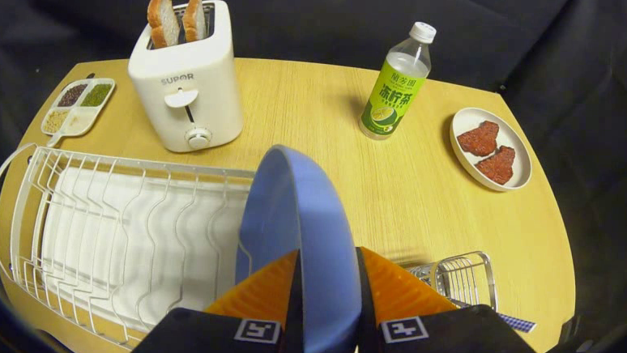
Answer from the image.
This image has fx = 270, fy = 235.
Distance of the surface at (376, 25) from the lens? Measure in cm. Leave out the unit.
47.1

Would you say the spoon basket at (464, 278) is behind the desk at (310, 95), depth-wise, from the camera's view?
No

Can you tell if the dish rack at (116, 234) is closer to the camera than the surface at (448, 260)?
No

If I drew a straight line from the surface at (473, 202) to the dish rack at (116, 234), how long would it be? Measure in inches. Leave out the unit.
19.9

